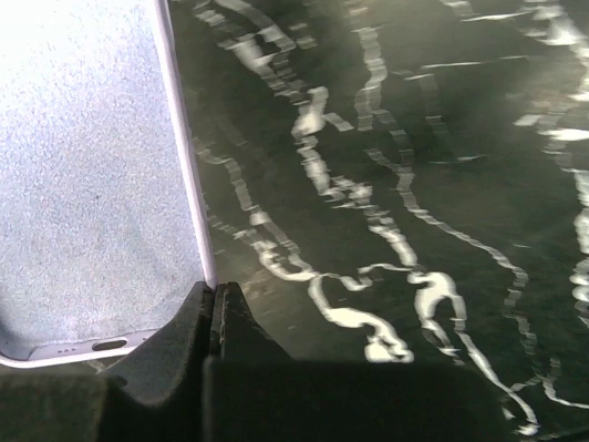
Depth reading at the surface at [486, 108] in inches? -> 7.8
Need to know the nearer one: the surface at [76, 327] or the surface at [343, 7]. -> surface at [76, 327]
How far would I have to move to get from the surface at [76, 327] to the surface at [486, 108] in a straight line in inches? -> 6.8
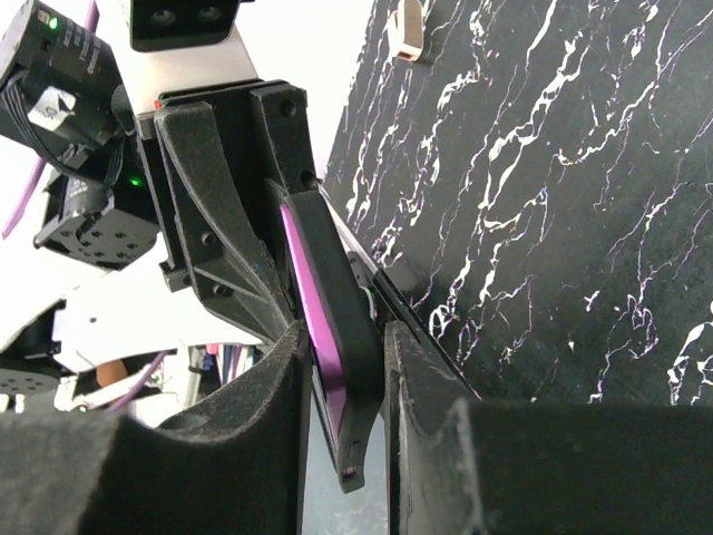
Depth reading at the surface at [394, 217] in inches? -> 21.9
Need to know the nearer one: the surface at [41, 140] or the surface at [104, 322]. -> surface at [41, 140]
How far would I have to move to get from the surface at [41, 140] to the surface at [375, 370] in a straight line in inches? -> 9.2
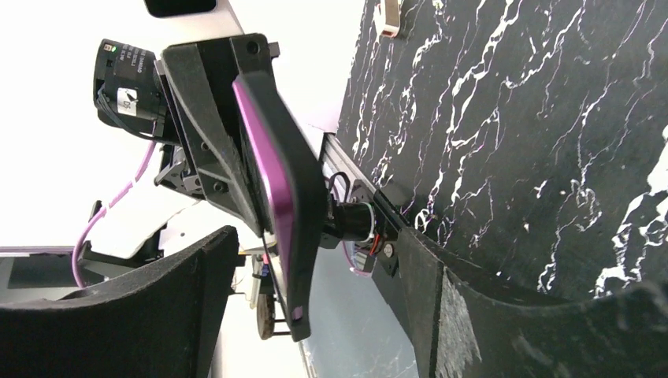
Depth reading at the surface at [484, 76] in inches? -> 13.8
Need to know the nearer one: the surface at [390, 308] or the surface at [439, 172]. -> surface at [439, 172]
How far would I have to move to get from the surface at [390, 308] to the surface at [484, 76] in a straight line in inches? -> 13.1
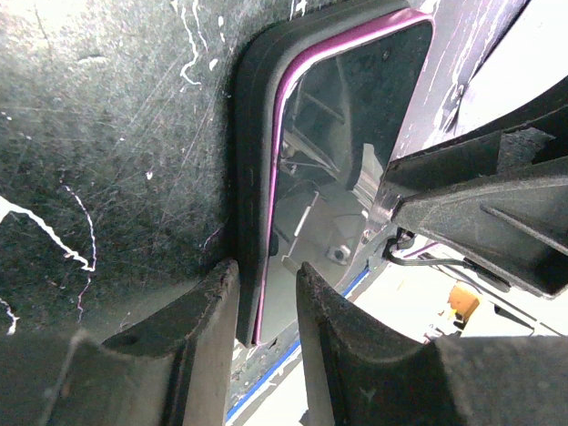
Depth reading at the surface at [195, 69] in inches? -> 3.4
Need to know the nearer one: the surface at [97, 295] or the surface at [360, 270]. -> surface at [97, 295]
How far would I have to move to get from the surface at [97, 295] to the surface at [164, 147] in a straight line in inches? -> 1.7
